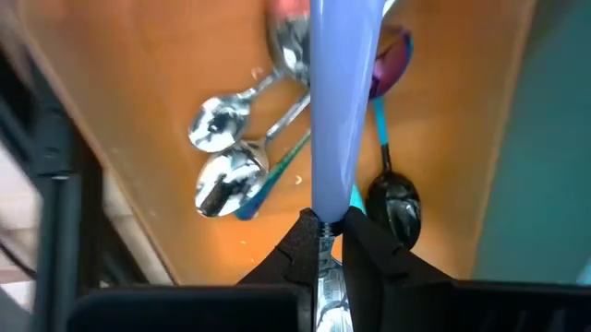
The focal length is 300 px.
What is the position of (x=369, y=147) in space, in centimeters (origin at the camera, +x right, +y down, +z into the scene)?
(5.3, -1.6, 22.2)

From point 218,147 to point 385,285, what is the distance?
16.2cm

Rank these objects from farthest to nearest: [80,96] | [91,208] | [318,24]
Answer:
1. [91,208]
2. [80,96]
3. [318,24]

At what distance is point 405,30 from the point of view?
176mm

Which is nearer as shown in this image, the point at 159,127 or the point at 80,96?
the point at 80,96

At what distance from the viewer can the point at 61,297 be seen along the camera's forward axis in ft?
0.452

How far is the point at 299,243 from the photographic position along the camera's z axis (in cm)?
7.7

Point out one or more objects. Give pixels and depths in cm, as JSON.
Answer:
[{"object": "utensil", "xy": [337, 101], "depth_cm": 7.9}, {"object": "spoons", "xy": [224, 151], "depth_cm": 19.9}]

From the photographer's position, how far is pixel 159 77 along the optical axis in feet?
0.603

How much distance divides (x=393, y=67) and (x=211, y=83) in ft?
0.371

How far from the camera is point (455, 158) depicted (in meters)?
0.228

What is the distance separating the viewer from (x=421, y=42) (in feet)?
0.599

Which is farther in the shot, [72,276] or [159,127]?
[159,127]

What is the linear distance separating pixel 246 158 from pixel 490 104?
17.2cm

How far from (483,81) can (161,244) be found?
23.3cm

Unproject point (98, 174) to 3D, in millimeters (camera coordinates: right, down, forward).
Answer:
(-108, 3, 161)

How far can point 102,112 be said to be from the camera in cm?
14.6

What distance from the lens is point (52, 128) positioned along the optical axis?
0.148m
